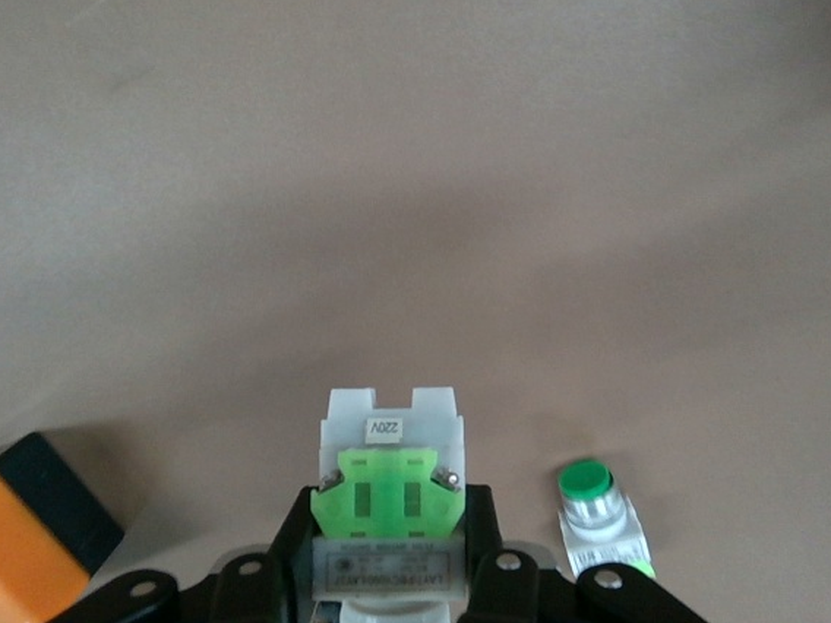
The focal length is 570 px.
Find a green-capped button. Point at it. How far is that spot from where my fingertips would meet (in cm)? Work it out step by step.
Where the fingertips would meet: pixel (396, 517), depth ≈ 16.4 cm
Green-capped button: pixel (584, 480), depth ≈ 26.6 cm
Ahead = object depth - fingertip depth = 26.6 - 16.4 = 10.2 cm
Right of the fingertips ≈ 8.2 cm
Down from the fingertips ≈ 2.1 cm
Straight-line distance = √(ahead² + right² + down²) = √(10.2² + 8.2² + 2.1²) = 13.3 cm
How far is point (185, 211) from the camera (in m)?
0.25
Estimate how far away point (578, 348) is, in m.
0.26
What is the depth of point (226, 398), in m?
0.28
